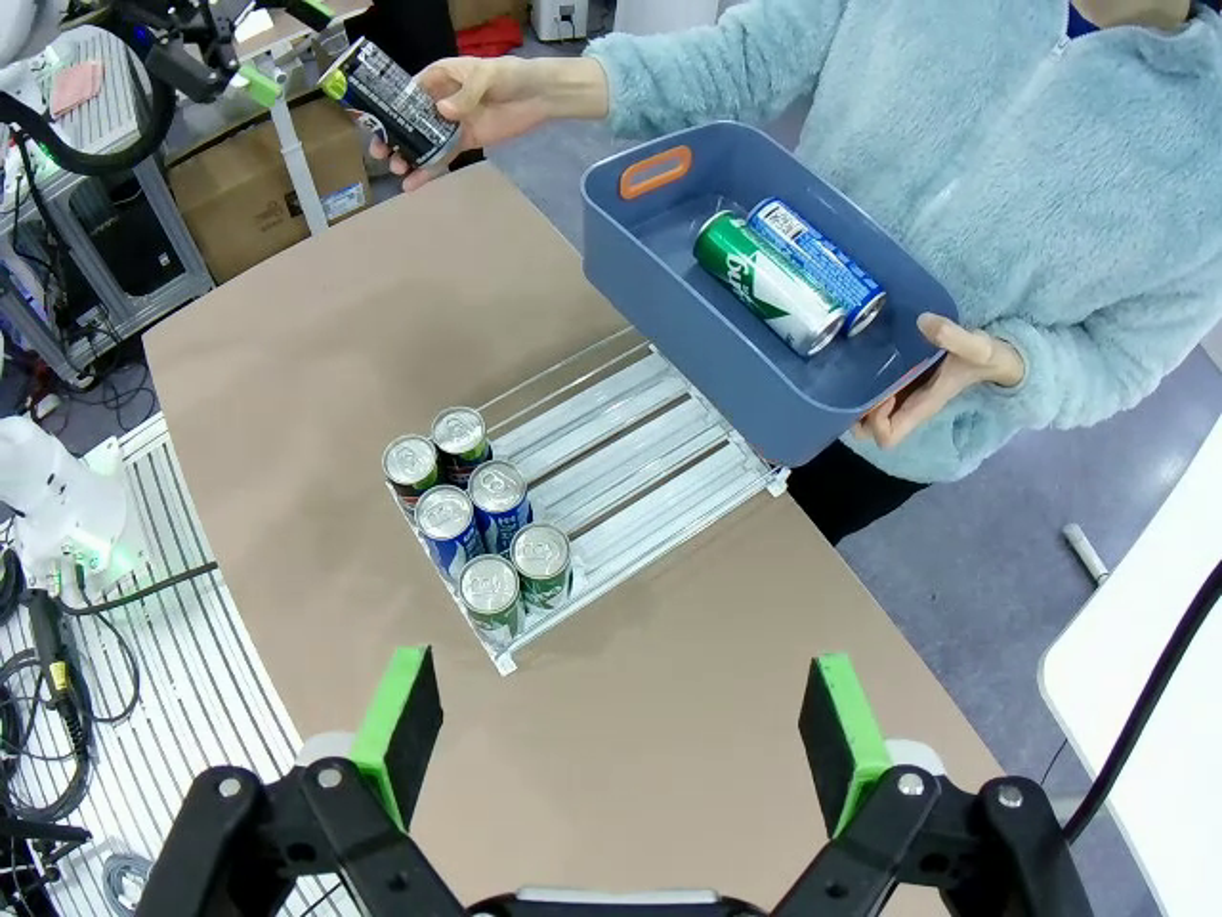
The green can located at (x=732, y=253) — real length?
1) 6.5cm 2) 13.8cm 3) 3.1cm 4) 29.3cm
2
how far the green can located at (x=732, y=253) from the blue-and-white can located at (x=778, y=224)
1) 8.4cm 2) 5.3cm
2
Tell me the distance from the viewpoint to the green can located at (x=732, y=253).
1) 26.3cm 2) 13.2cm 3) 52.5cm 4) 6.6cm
3
